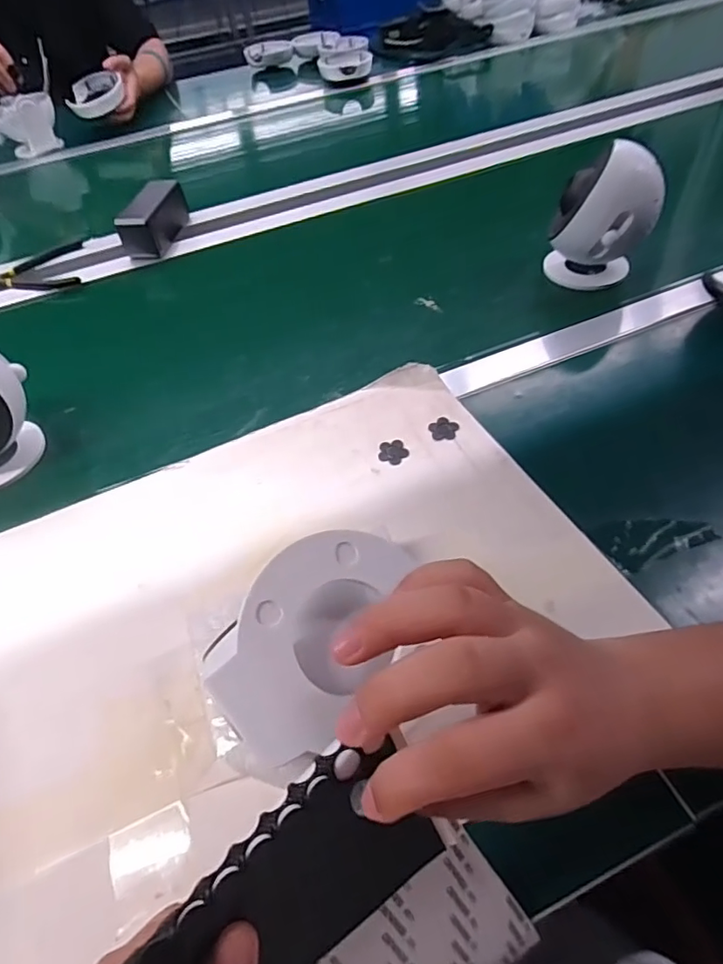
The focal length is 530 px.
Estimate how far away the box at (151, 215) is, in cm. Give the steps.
Edges: (152, 180), (152, 259)
Actual size: about 11.1 cm
Size in pixels = 259 - 180 = 79 px
Depth = focal length * actual size / size in pixels = 530 * 11.1 / 79 = 74.5 cm
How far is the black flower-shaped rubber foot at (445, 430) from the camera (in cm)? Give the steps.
Edges: (427, 427), (459, 427)
Actual size: about 2.9 cm
Size in pixels = 459 - 427 = 32 px
Depth = focal length * actual size / size in pixels = 530 * 2.9 / 32 = 48.0 cm
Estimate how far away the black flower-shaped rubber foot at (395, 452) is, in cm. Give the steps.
Edges: (378, 453), (409, 453)
Actual size: about 2.8 cm
Size in pixels = 409 - 378 = 31 px
Depth = focal length * actual size / size in pixels = 530 * 2.8 / 31 = 47.9 cm
